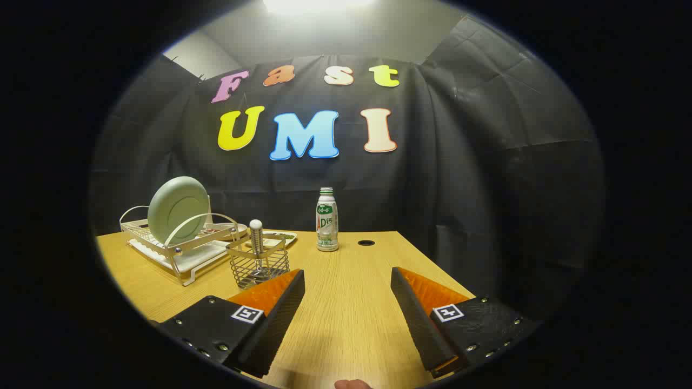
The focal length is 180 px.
For this image, determine the depth of the spot at pixel (428, 106). I need it in centimeters. Reply in plain English. 79.5 centimetres from the camera.
Q: distance between the green label @ (326, 220) and the spoon @ (257, 237) (centimeters)? Reply in plain English. About 30.0 centimetres apart.
Estimate depth: the spot at pixel (348, 281). I need it in centimeters. Reply in plain English. It's about 29.5 centimetres away.
depth of the spoon @ (257, 237)
I need it in centimeters. Reply in plain English. 17.0 centimetres.
Quick one: the wooden table @ (346, 319) nearer the lens than the green label @ (326, 220)? Write 1 for yes and 0 for no. 1
